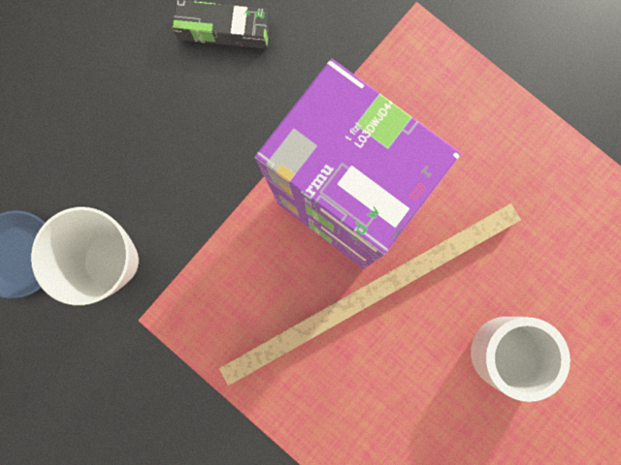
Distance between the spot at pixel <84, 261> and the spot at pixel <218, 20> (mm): 176 mm
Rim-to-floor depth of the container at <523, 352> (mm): 39 mm
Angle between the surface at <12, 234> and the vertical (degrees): 90°
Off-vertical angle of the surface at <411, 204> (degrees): 89°
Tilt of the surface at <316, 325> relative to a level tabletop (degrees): 0°
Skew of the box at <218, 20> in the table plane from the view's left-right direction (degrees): 6°
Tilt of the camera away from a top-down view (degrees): 6°
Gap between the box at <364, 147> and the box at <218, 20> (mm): 74 mm
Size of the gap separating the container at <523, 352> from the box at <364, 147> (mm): 80 mm
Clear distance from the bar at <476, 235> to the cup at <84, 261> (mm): 77 mm
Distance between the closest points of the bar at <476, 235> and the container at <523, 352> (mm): 46 mm
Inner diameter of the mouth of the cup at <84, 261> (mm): 52 mm
